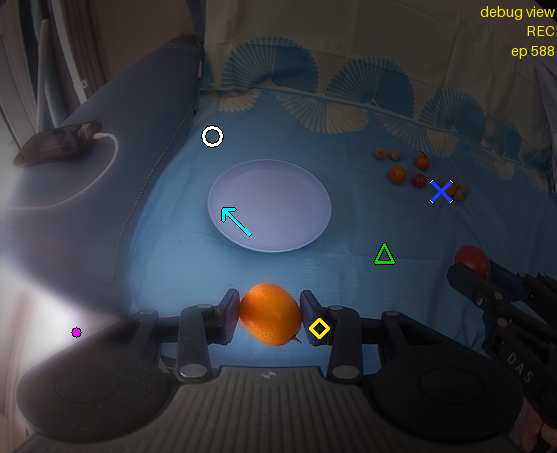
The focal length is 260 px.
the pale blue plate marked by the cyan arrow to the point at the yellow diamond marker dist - 32.4 centimeters
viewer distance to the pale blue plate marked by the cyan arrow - 40.0 centimeters
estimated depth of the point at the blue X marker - 48.4 centimeters
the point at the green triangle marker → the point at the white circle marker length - 40.7 centimeters
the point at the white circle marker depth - 51.3 centimeters
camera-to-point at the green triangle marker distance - 38.5 centimeters
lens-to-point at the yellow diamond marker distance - 9.9 centimeters
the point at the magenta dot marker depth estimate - 21.8 centimeters
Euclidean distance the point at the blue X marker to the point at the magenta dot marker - 69.1 centimeters
